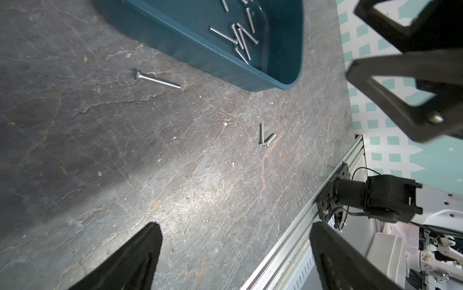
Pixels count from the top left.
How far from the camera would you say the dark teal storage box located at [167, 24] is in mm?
112
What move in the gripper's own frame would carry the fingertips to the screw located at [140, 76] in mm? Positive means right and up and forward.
[-88, +70, +101]
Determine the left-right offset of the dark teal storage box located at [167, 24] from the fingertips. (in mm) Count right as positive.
-46
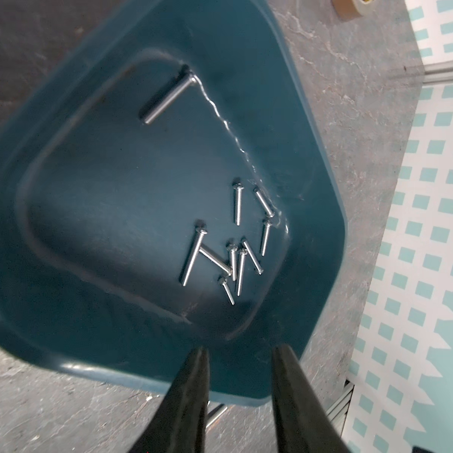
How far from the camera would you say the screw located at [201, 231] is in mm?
192
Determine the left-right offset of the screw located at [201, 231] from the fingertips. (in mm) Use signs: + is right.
-26
